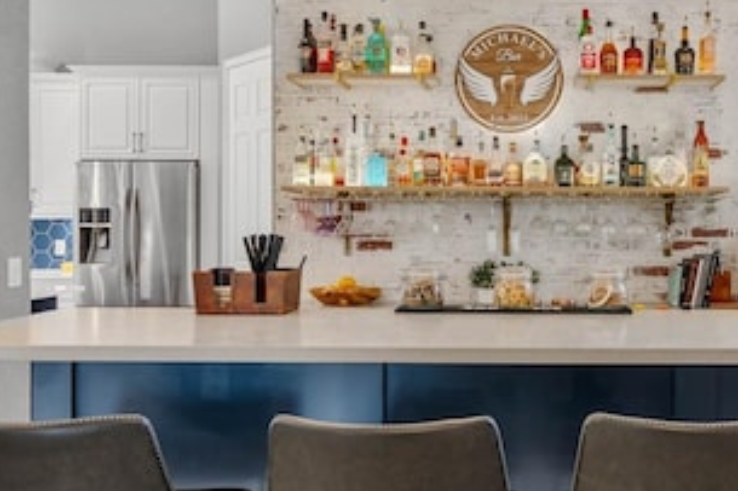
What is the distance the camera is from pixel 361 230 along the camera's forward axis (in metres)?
4.60

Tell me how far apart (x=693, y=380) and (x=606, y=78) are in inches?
99.5

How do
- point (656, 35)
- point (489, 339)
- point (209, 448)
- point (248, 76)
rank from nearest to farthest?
point (489, 339), point (209, 448), point (656, 35), point (248, 76)

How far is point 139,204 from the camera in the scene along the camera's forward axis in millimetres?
6493

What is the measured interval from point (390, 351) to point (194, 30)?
581cm

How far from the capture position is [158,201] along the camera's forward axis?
6.46m

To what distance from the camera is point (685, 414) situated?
1.93 meters

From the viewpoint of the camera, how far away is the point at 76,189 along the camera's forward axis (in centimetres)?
672

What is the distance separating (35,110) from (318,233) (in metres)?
3.27

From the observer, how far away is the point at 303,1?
4.58 metres

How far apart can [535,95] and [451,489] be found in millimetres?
3103

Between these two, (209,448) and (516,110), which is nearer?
(209,448)

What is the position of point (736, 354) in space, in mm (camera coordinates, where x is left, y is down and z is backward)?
(-724, 217, -1672)

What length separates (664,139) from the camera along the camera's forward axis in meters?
4.31

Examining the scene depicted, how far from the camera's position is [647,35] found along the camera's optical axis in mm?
4284

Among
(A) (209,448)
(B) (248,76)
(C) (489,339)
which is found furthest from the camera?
(B) (248,76)

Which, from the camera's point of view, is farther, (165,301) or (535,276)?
(165,301)

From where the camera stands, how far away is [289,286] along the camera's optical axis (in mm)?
2457

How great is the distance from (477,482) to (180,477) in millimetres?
886

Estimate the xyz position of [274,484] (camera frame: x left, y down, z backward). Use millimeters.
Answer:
(168, 446, -1727)

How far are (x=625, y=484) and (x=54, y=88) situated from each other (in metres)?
6.20

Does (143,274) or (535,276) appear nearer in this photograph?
(535,276)

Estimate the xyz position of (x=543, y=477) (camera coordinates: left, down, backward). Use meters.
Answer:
(-0.40, 0.54, -2.04)
